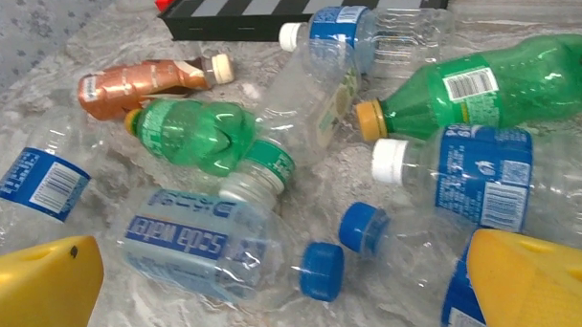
If the robot picked up the blue-labelled bottle located at (481, 182), it would carry it to the green bottle located at (198, 131) by moving it to the left in the frame.
The brown bottle located at (136, 82), compared to the blue-labelled bottle located at (481, 182), appears on the left side in the image.
the blue-labelled bottle located at (481, 182) is the destination; in depth from the camera, the brown bottle located at (136, 82) goes closer
